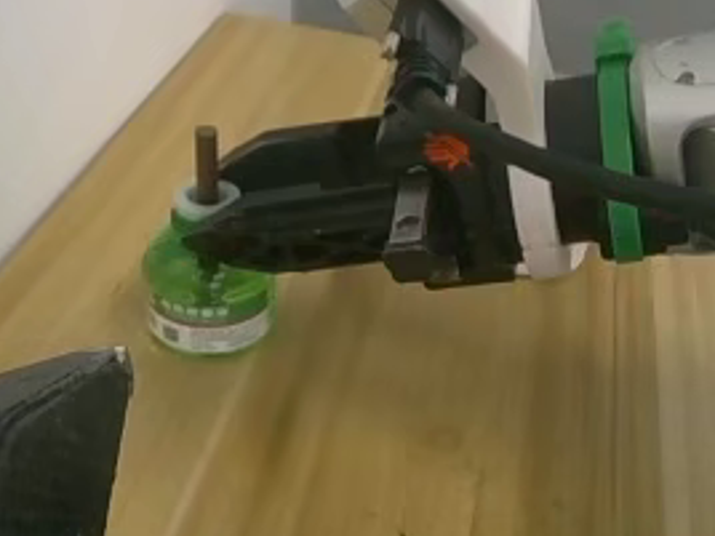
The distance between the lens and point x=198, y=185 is 34 cm.
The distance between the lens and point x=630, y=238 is 29 cm.
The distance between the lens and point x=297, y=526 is 30 cm.
